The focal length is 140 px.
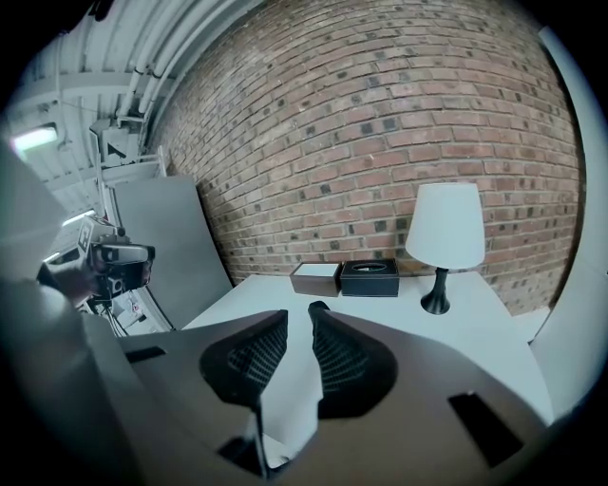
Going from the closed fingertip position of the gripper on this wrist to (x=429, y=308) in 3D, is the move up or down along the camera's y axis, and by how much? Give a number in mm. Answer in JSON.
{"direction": "down", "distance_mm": 164}

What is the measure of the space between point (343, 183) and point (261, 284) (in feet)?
2.197

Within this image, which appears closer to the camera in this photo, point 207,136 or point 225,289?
point 207,136

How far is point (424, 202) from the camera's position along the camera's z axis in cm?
28.7

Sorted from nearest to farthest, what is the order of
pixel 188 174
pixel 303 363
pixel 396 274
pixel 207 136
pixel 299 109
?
pixel 303 363, pixel 396 274, pixel 299 109, pixel 207 136, pixel 188 174

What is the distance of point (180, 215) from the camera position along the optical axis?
0.708m

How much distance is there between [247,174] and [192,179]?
0.468 metres

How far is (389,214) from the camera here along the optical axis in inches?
18.78

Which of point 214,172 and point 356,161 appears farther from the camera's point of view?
point 214,172

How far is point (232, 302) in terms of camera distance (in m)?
0.662

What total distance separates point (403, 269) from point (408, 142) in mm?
479

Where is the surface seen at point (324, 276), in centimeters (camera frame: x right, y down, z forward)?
(8.1, 14.2, 53.6)

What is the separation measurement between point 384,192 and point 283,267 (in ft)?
2.012

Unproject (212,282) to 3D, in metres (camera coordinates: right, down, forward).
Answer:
(-0.618, 0.291, 0.857)

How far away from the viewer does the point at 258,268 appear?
890 mm

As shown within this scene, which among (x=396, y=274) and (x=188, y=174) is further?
(x=188, y=174)

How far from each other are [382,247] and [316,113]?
588 mm

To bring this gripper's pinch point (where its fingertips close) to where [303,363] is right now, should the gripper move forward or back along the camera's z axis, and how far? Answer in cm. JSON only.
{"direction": "forward", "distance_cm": 20.8}

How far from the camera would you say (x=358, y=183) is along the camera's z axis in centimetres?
48.7

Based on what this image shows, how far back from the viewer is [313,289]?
570mm

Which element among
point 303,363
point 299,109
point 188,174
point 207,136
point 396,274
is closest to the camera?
point 303,363

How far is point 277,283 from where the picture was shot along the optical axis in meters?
0.752

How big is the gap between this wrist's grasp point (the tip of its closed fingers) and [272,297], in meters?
0.594

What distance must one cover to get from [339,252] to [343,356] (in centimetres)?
56.0

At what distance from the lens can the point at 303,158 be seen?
1.752 feet

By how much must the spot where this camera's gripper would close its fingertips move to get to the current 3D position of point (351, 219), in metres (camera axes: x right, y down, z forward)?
(0.196, -0.133, 0.440)

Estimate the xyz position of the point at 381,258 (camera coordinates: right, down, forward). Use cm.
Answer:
(32.3, 7.8, 54.5)
